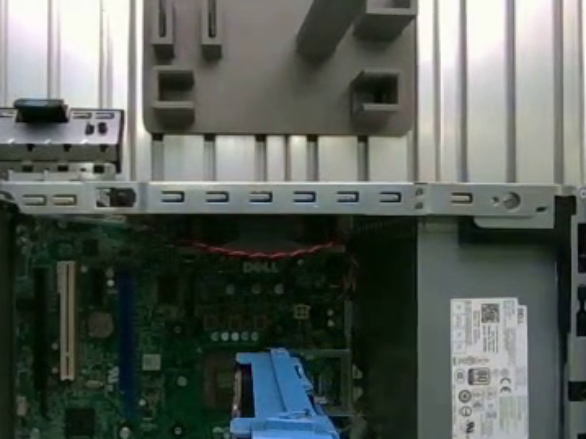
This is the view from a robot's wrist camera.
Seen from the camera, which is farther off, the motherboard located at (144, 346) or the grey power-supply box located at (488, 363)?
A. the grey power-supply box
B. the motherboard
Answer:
B
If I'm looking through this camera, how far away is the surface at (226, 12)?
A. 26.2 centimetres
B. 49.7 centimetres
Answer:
B
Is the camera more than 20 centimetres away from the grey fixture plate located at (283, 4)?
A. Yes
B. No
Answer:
A
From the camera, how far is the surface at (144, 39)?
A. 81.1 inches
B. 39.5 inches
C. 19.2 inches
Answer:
C
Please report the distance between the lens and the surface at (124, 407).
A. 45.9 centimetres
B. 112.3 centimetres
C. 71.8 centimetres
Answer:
A
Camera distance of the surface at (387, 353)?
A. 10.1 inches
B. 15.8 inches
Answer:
B
